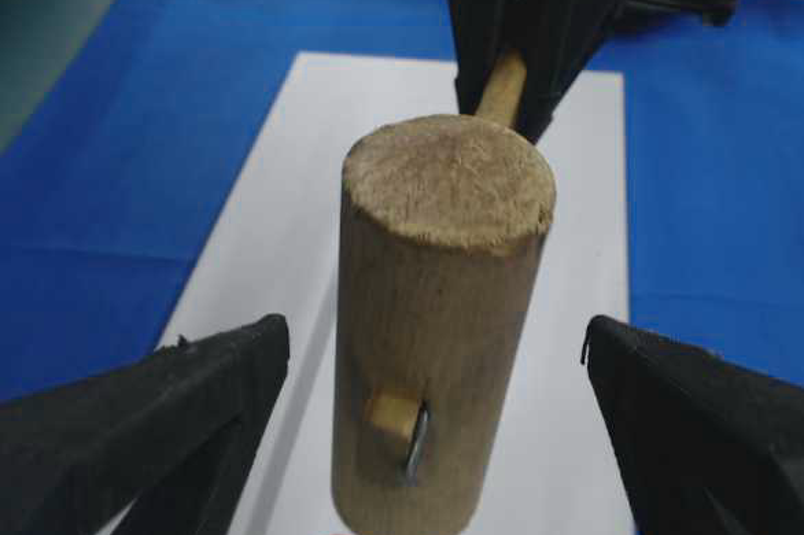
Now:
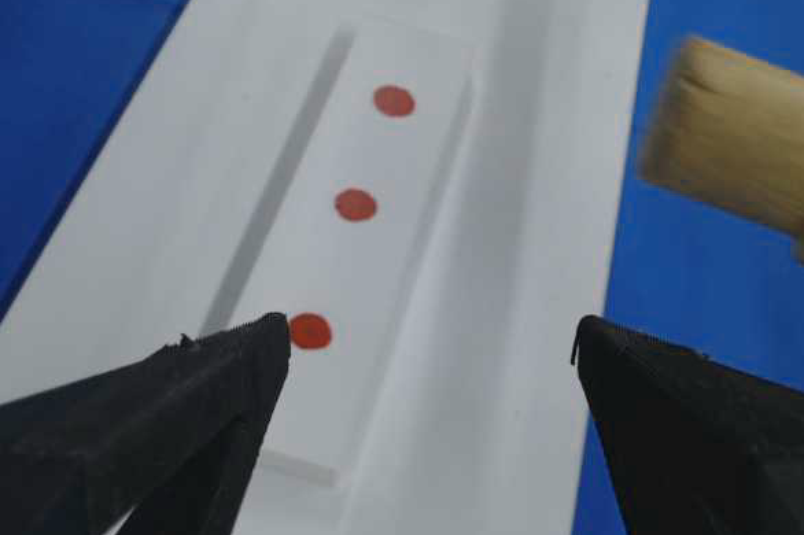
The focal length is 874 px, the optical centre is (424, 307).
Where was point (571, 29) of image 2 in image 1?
[558, 220]
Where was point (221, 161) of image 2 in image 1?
hidden
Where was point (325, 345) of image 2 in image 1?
out of view
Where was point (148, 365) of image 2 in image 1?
on the gripper
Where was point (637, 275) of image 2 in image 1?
hidden
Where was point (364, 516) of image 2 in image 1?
out of view
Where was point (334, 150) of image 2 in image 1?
hidden
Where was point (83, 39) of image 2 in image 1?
[106, 308]
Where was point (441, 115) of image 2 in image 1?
hidden
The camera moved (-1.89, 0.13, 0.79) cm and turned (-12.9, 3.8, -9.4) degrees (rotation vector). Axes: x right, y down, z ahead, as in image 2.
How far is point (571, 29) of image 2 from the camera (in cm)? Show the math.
Same point in image 1: (558, 220)
Lens distortion: small
With the camera's turn undone = (558, 220) rotated by (12.9, -3.8, 9.4) degrees = (533, 35)
Parallax in x = 533 − 571 = -38 px
Pixels from centre = 533 − 424 = 109 px
Depth = (focal length × move right − pixels from centre × move ahead) ÷ parallax = (874 × (-1.89) − 109 × 0.79) ÷ (-38) = (-1651.86 − 86.11) ÷ (-38) = -1737.97 ÷ (-38) = 45.7 cm
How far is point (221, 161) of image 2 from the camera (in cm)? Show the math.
Same point in image 1: hidden, so can't triangulate
Estimated depth ≈ 38.1 cm
